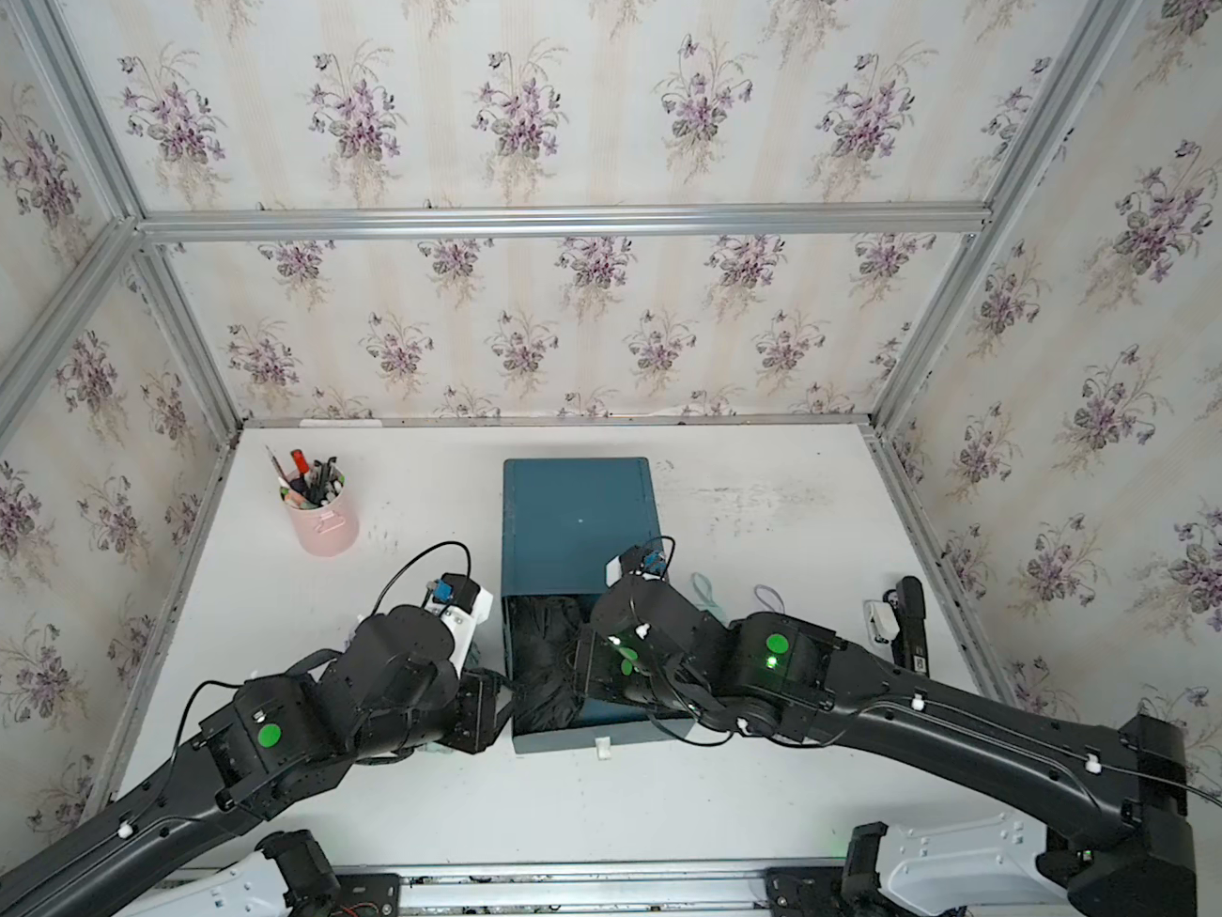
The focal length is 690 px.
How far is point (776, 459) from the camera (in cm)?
119.3
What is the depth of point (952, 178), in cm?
95.2
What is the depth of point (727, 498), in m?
1.13
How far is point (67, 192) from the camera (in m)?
0.84
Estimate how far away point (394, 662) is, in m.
0.49
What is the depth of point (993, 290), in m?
1.00
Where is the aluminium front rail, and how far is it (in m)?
(435, 914), 0.762 m
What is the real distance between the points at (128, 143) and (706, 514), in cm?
96.5
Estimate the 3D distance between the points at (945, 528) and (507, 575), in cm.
78.5
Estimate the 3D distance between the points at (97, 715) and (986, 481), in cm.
129.4
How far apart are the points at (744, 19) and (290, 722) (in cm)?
89.4
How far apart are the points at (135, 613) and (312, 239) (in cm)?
60.0
